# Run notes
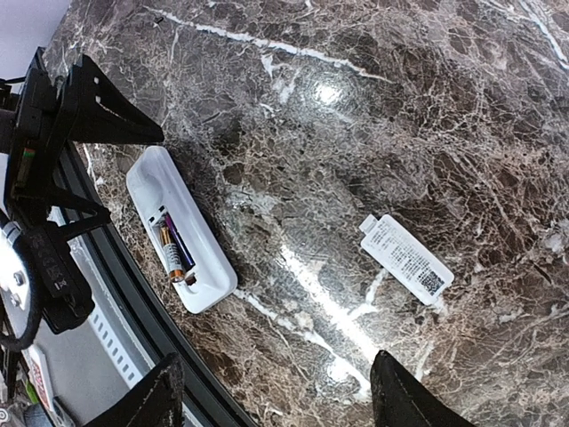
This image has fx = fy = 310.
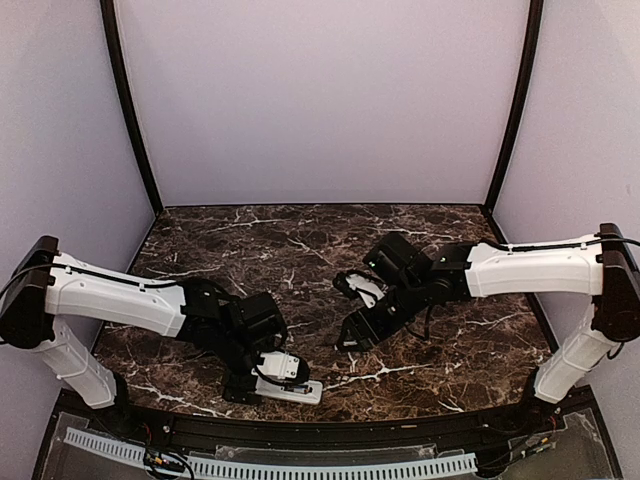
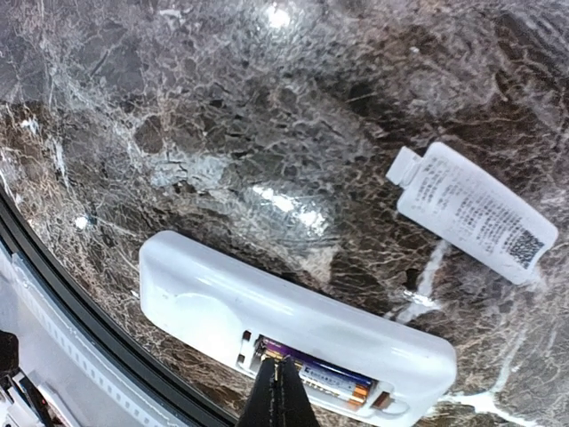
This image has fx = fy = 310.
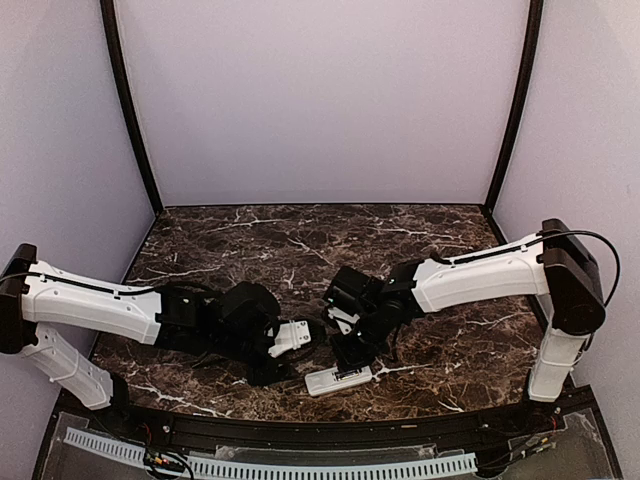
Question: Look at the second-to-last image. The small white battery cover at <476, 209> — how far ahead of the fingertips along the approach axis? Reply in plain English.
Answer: Close to 9 mm.

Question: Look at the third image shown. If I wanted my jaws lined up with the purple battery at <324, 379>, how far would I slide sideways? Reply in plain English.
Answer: About 17 mm to the right, I think.

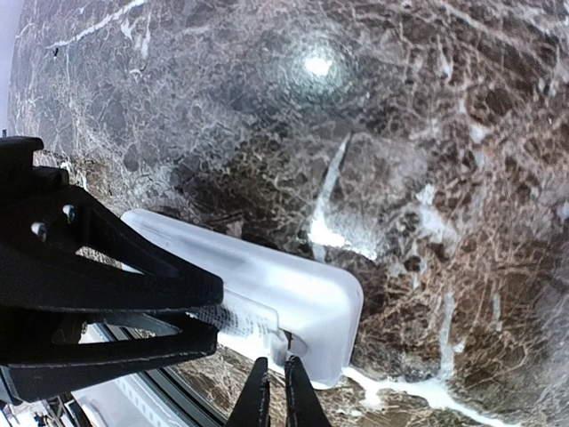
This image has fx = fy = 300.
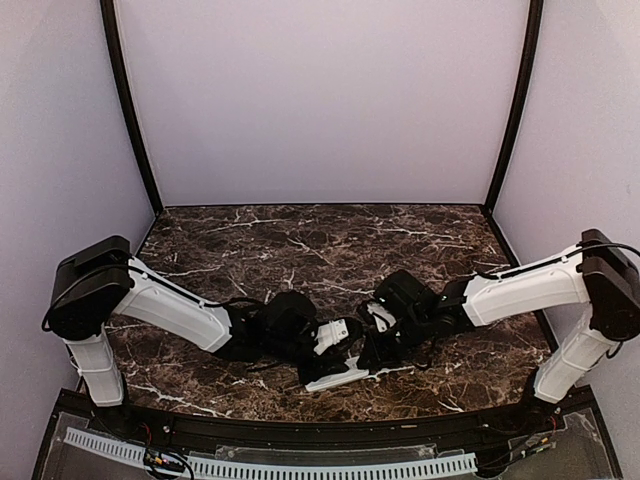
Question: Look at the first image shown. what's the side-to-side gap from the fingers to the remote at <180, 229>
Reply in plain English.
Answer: 67 mm to the left, roughly.

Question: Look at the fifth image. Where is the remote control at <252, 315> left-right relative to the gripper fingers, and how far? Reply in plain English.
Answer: Roughly 8 mm to the left.

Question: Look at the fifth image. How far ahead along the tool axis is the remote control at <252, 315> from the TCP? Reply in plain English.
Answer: Roughly 14 mm.

